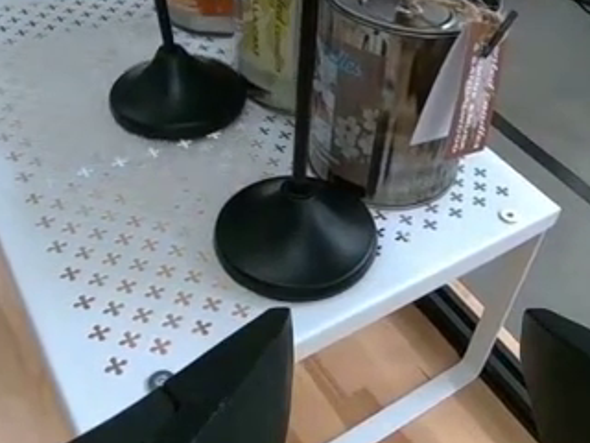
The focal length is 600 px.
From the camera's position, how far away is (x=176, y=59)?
30.8 cm

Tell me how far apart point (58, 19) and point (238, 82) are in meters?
0.14

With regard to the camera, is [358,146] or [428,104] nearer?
[428,104]

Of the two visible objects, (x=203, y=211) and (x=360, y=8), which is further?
(x=203, y=211)

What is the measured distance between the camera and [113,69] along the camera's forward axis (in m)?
0.35

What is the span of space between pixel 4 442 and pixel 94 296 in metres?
0.18

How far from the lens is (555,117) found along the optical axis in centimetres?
220.0

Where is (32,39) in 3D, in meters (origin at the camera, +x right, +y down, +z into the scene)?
(-0.150, -0.105, 0.363)

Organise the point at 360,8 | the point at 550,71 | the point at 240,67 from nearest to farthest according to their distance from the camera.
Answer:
the point at 360,8 → the point at 240,67 → the point at 550,71

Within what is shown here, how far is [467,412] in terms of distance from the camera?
1.217 ft

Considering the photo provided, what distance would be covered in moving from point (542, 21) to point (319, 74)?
2.96m

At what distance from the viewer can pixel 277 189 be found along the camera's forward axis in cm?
25.3

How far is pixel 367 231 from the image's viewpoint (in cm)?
24.9

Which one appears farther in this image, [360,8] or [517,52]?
[517,52]

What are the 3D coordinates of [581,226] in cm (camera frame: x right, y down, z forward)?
(89.4, 1.4, 176.7)

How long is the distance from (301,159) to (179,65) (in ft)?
0.36

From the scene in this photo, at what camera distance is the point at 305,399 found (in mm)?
376

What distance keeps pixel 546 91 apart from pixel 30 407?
237.7 cm

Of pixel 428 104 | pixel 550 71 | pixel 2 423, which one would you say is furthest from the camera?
pixel 550 71

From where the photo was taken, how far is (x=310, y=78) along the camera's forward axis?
0.682ft

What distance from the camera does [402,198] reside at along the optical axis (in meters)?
0.27

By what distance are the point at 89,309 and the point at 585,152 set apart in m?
2.15

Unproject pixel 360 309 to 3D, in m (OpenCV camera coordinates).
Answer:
(0.027, 0.035, 0.235)
